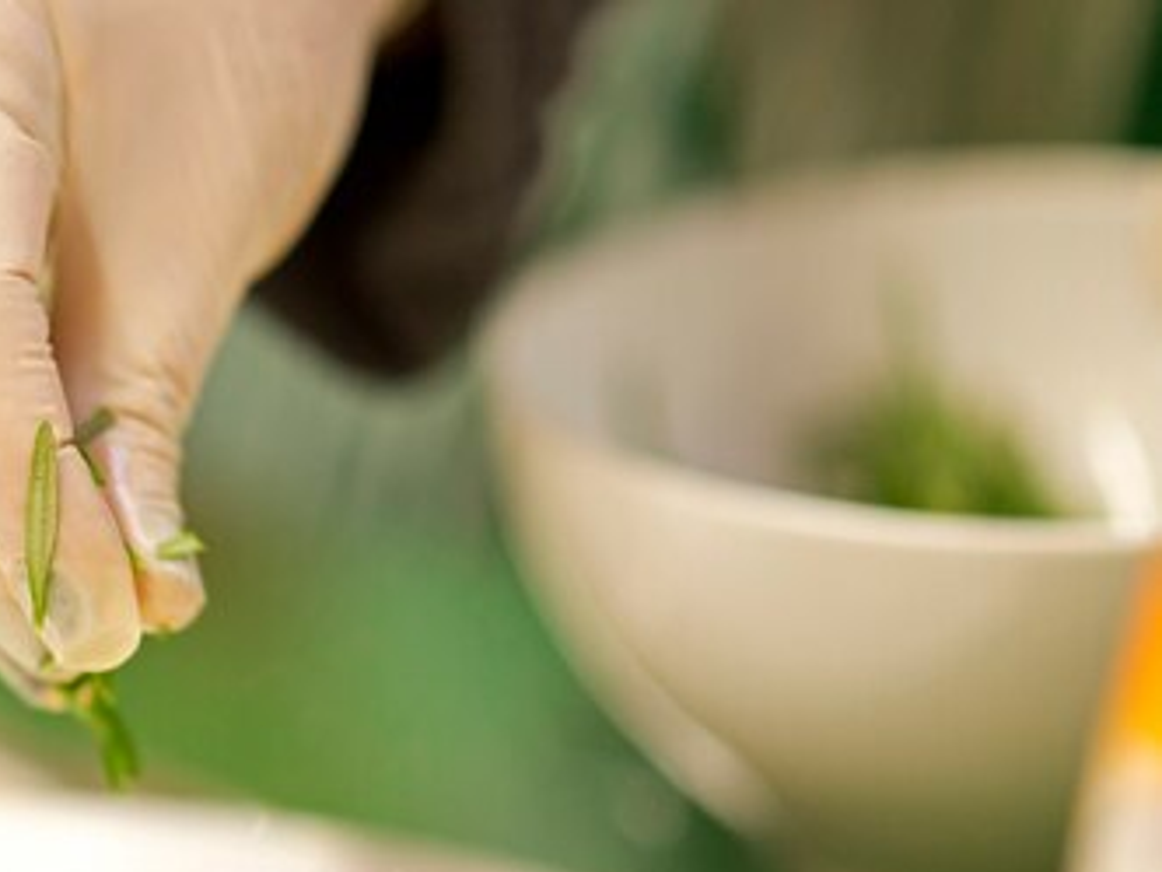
A ruler laid along the herb leaf located at [43, 520] would read about 0.027m.
The herb leaf located at [43, 520] is at a depth of 0.634m.
The real-world width of the herb leaf located at [43, 520] is close to 0.005m.
